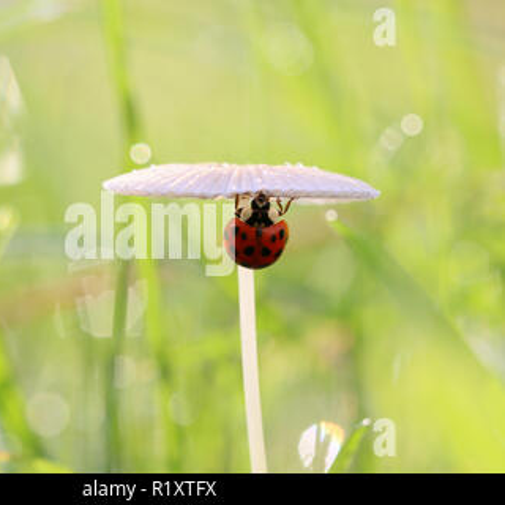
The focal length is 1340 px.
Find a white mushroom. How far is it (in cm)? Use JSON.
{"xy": [245, 188], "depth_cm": 11.8}
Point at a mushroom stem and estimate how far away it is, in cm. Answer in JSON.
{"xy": [251, 370], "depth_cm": 12.4}
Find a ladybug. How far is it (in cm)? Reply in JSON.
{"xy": [256, 234], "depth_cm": 13.0}
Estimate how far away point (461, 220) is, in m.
0.196
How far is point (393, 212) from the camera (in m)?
0.203
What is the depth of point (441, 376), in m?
0.131
